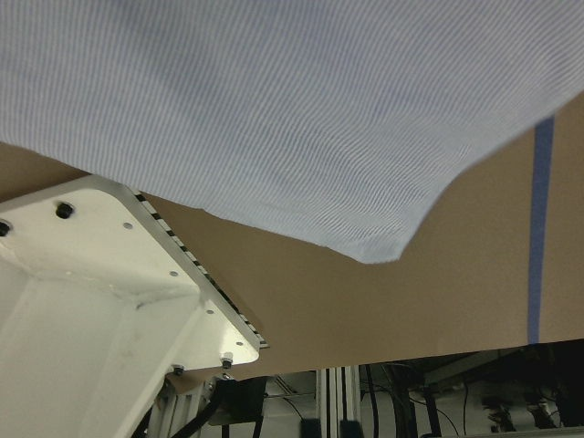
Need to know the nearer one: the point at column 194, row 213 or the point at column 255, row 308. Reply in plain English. Of the point at column 194, row 213 and the point at column 255, row 308, the one in front from the camera's view is the point at column 194, row 213.
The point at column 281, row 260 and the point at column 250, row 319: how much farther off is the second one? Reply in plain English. Relative to the point at column 281, row 260, the point at column 250, row 319 is further back by 7.5 centimetres.
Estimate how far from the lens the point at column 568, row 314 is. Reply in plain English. From the viewpoint of this photo, the point at column 568, row 314 is 37.9 centimetres away.
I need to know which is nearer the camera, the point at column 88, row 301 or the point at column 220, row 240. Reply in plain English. In this photo, of the point at column 88, row 301 and the point at column 220, row 240, the one closer to the camera is the point at column 220, row 240.
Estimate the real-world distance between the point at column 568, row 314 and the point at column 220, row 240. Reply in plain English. distance from the point at column 568, row 314 to the point at column 220, row 240 is roughly 31.7 centimetres
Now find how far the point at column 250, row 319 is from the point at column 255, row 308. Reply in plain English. Between the point at column 255, row 308 and the point at column 250, row 319, the distance is 2.1 centimetres.
